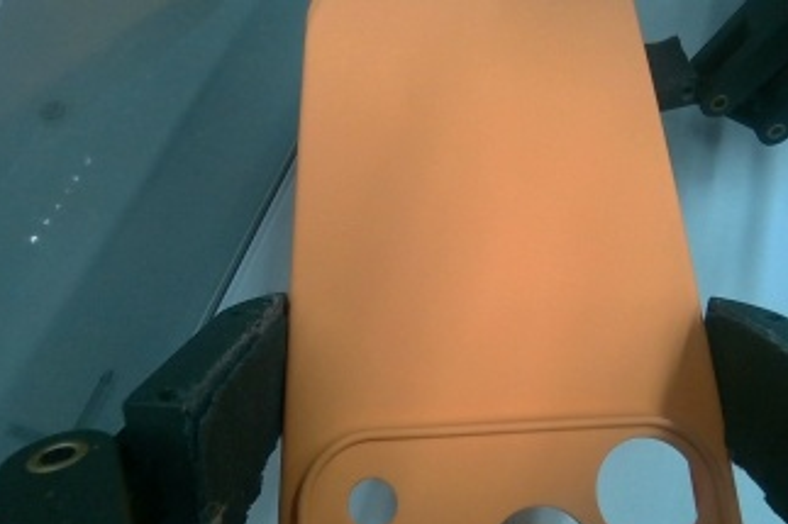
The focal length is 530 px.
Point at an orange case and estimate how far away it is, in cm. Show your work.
Location: (501, 342)
Edges: (291, 292), (696, 292)
Apparent span = 696 - 291 = 405 px
Actual span ≈ 6.6 cm
Depth = focal length · actual span / apparent span = 530 · 6.6 / 405 = 8.6 cm
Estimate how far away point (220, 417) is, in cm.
6.5
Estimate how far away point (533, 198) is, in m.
0.090
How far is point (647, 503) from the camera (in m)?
0.144
